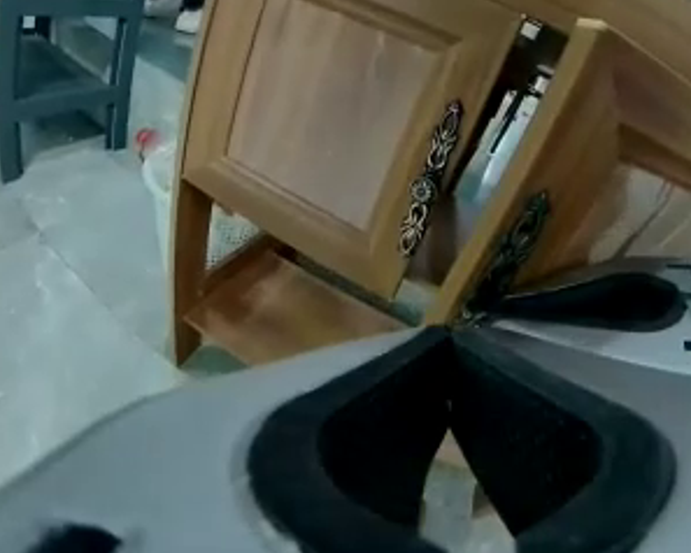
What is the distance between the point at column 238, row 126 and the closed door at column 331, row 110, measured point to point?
Around 110 millimetres.

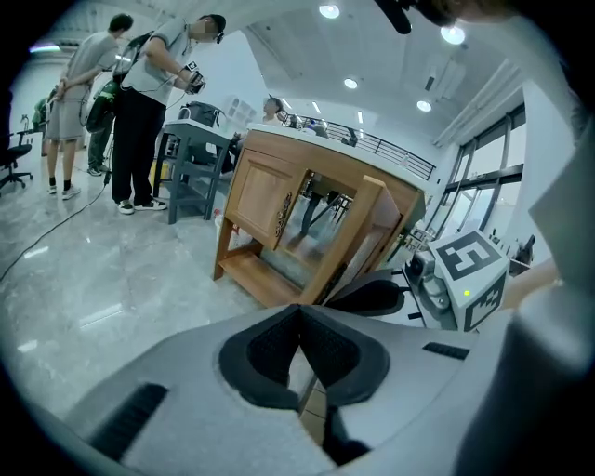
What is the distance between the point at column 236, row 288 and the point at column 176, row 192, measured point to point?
Around 831 millimetres.

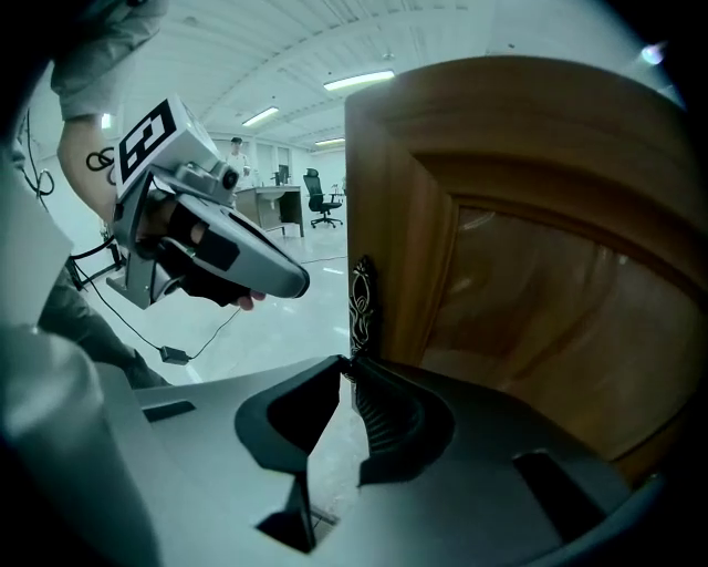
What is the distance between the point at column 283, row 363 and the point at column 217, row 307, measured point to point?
Around 682 millimetres.

